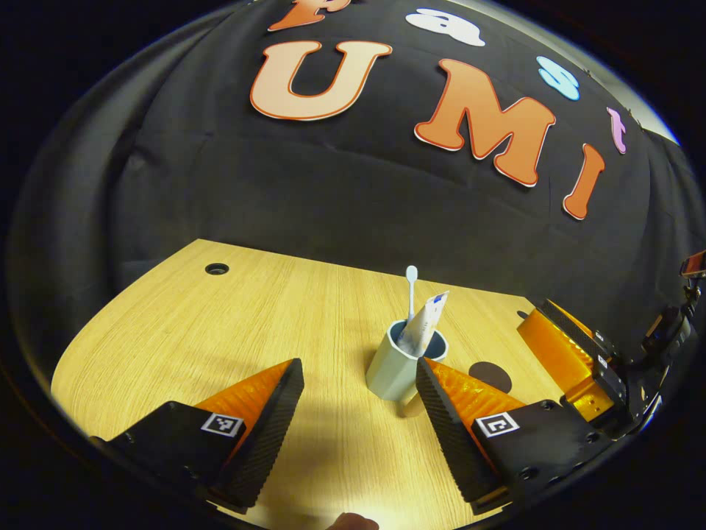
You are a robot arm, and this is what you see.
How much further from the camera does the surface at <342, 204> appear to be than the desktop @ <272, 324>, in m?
0.172
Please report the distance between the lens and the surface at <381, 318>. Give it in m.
0.471
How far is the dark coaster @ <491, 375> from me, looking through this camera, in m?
0.336
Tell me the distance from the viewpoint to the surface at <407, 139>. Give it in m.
0.467
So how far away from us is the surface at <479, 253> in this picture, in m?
0.624
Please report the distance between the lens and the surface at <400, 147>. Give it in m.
0.479
